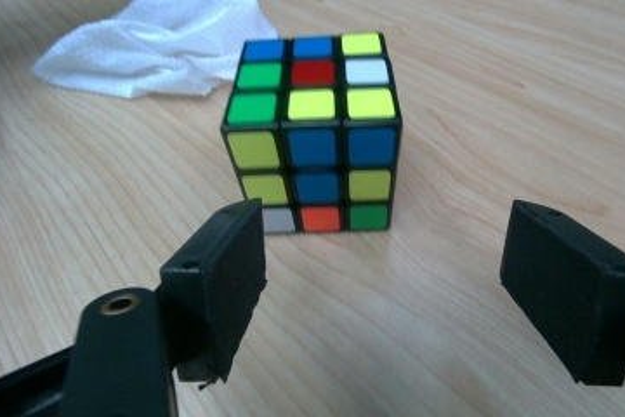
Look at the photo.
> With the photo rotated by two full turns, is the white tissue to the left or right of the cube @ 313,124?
left
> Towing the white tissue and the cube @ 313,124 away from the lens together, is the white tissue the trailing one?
no
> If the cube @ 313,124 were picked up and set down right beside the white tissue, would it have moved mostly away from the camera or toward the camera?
away from the camera
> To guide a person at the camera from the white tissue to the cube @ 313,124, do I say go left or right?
right
